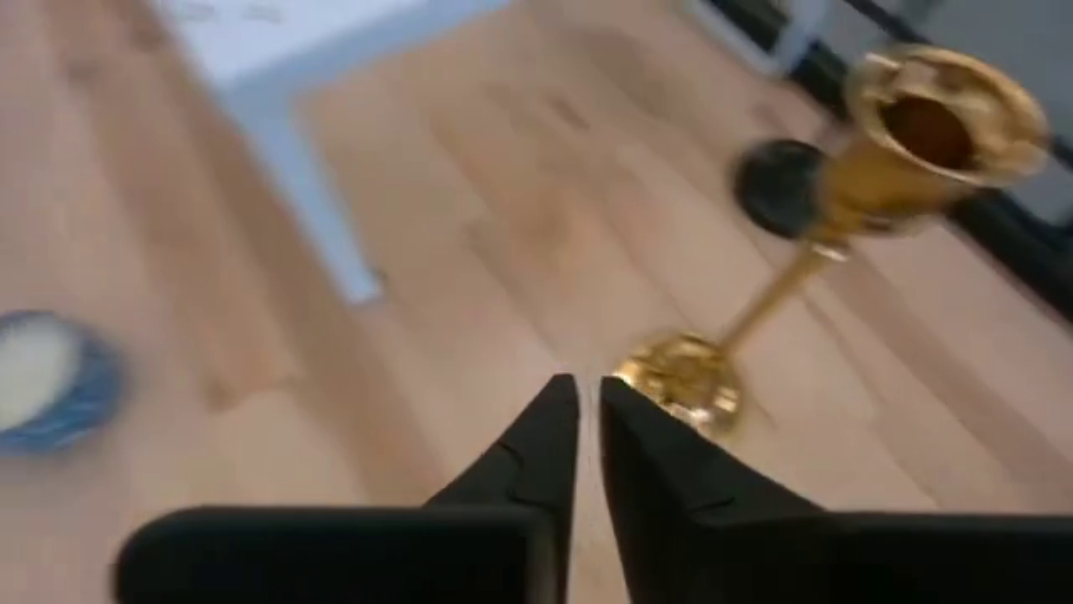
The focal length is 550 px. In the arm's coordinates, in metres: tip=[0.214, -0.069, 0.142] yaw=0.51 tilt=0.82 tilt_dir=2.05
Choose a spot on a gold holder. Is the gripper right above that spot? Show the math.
Gold holder: pixel (951, 135)
Going straight down, the gripper lands at: (548, 498)
Offset right in the image ≈ 0.068 m
Offset up in the image ≈ 0.044 m
Image right, in the arm's axes = (cos(yaw), sin(yaw)) = (cos(0.51), sin(0.51)) = (0.873, 0.488)
Image up, in the arm's axes = (-sin(yaw), cos(yaw)) = (-0.488, 0.873)
Move = offset right × image right + offset up × image up = 0.068 × (0.873, 0.488) + 0.044 × (-0.488, 0.873) = (0.038, 0.072) m
New position = tip + move = (0.214, -0.069) + (0.038, 0.072) = (0.252, 0.003) m
Distance to move = √(0.038² + 0.072²) = 0.081 m
Lined up (within 0.02 m)? 0.081 ≥ 0.02, so no
